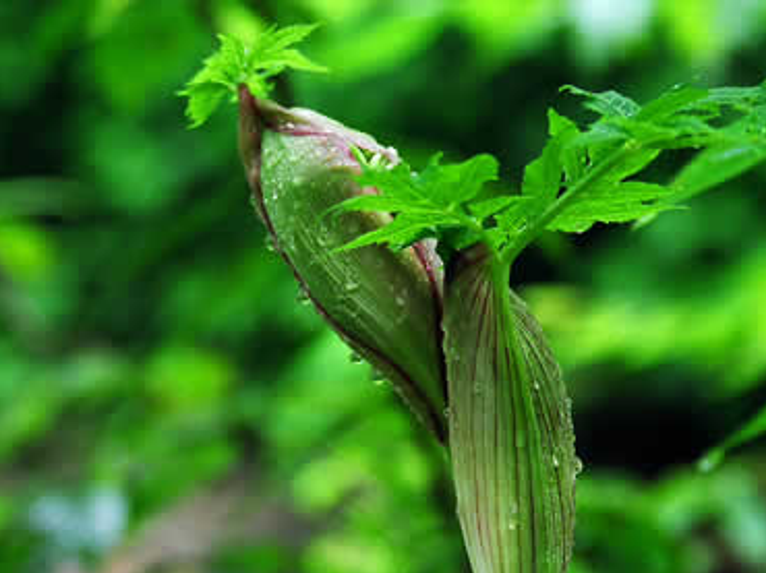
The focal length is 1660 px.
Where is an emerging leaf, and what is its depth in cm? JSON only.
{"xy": [323, 259], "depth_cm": 37.5}
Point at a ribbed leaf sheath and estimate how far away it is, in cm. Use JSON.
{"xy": [510, 466], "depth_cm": 37.5}
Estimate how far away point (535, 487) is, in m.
0.38
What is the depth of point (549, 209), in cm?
35.8
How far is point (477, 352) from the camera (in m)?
0.37
